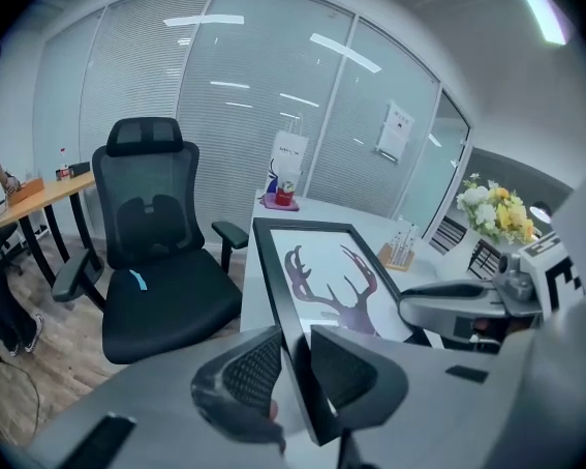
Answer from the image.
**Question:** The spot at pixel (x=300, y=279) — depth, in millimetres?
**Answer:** 142 millimetres

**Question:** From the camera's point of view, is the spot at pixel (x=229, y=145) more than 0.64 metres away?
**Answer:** yes

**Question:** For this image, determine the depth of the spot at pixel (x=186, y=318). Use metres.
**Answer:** 0.398 metres

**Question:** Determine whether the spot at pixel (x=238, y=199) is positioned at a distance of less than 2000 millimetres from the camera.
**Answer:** yes

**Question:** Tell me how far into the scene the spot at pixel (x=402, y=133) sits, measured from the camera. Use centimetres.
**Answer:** 116.0 centimetres

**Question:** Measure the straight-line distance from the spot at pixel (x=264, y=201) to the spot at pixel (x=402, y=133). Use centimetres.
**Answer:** 153.3 centimetres

